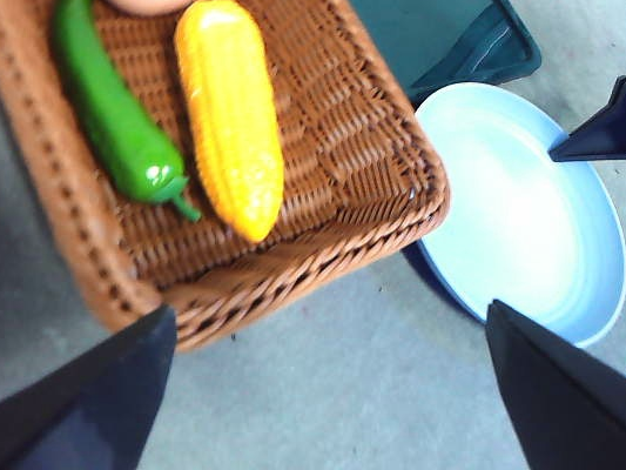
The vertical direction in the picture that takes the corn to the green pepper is down.
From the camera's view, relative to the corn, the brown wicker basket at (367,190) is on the right.
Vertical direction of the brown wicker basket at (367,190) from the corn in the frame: down
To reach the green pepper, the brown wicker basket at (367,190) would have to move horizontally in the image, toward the left.
